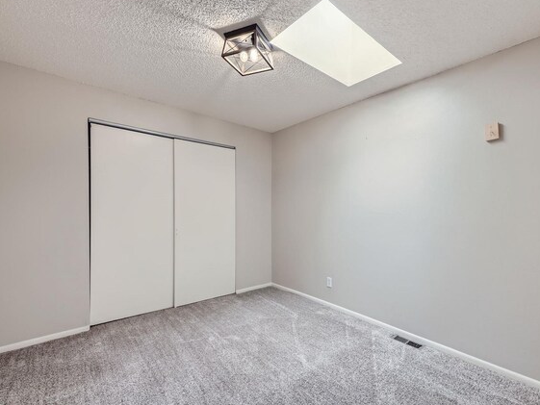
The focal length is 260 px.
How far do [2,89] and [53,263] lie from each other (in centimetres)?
156

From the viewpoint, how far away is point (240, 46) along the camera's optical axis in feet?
6.15

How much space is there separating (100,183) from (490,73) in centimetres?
364

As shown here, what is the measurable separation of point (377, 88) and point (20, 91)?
10.9 ft

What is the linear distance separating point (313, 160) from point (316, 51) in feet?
4.76

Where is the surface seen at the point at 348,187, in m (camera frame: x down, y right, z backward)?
(-0.18, 0.92, -3.00)

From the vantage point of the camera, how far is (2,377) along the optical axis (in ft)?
6.25

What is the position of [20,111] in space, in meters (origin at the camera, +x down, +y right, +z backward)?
(-0.81, -2.20, -2.34)

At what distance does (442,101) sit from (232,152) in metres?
2.55

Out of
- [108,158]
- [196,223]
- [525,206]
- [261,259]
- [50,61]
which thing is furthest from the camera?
[261,259]

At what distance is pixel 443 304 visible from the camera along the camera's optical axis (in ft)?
7.23

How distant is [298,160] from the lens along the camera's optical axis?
367 cm

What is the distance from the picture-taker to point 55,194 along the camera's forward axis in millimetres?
2477

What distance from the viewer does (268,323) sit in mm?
2742

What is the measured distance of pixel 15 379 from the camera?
188cm

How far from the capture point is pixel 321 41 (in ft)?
7.31

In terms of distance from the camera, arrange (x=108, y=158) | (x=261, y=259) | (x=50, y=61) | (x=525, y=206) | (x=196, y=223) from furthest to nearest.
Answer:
(x=261, y=259) > (x=196, y=223) > (x=108, y=158) > (x=50, y=61) > (x=525, y=206)

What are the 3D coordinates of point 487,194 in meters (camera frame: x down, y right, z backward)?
(-0.06, 1.69, -1.97)

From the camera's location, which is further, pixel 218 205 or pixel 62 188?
pixel 218 205

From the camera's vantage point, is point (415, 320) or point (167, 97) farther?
point (167, 97)

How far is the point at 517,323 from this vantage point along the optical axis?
183cm

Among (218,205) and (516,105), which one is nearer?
(516,105)

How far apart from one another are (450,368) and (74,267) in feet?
11.1
